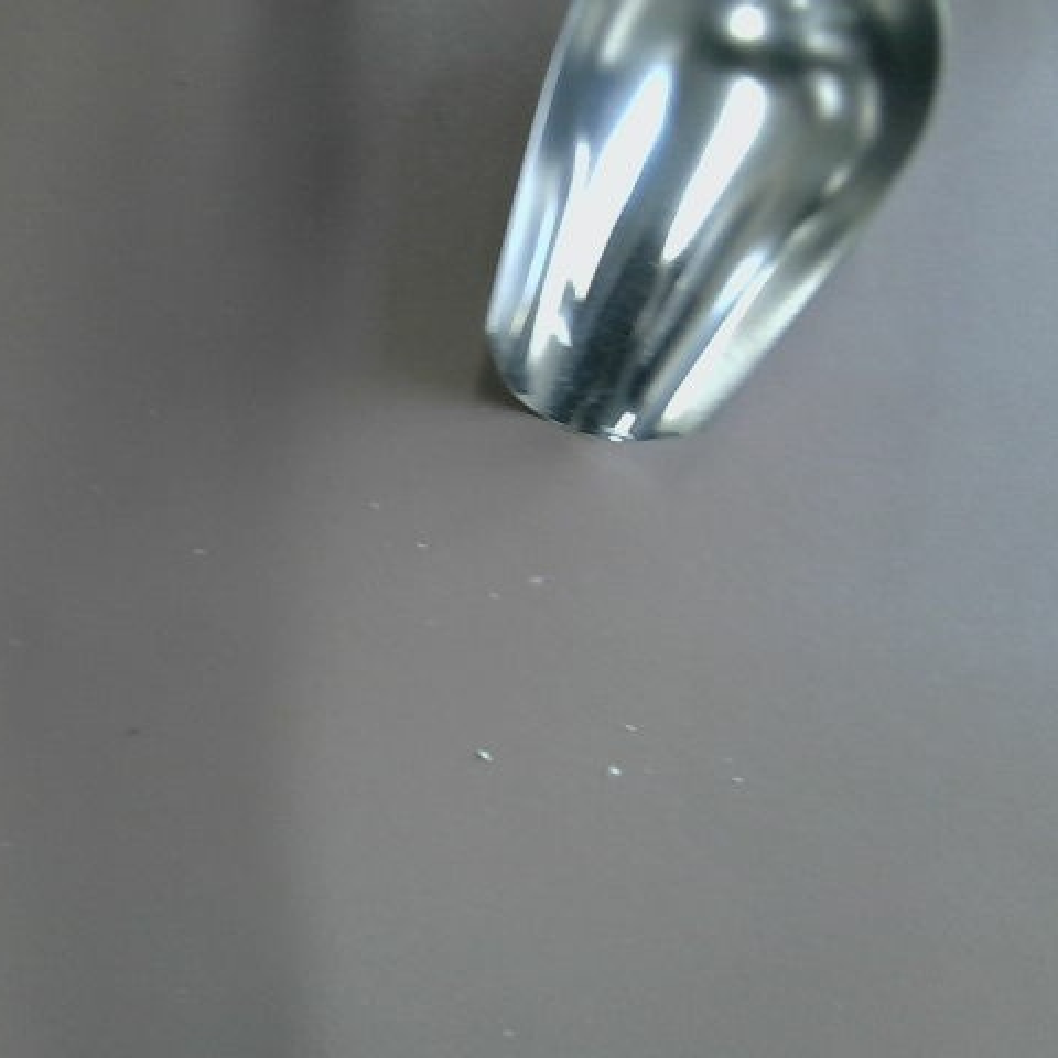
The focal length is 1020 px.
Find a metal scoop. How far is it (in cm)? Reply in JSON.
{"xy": [717, 144], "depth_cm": 28.3}
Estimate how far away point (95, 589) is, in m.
0.309
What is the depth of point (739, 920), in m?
0.317
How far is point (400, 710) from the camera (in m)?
0.312
